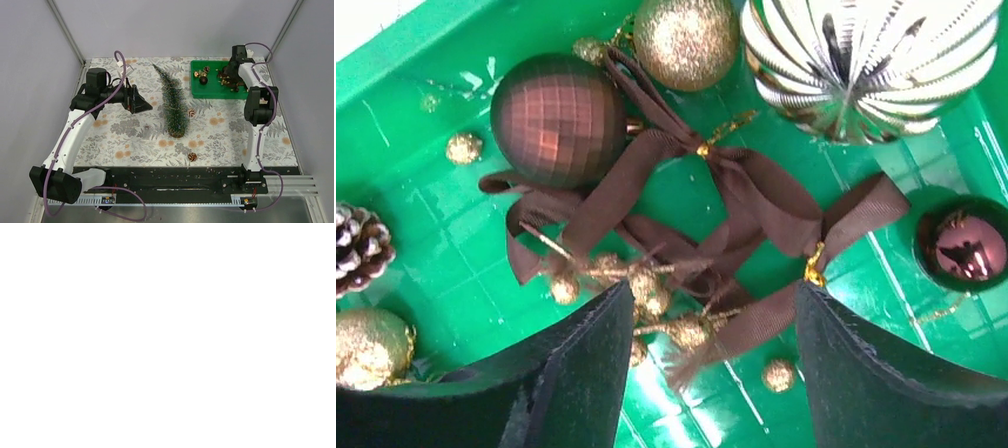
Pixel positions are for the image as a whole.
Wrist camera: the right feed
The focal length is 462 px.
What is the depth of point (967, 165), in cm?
18.6
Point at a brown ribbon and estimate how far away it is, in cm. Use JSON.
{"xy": [736, 213], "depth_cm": 18.5}
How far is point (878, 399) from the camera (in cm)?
7.3
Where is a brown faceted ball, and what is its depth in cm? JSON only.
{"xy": [560, 119], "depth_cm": 15.1}
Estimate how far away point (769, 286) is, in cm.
20.1
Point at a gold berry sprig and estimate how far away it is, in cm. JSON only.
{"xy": [647, 294], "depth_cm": 18.4}
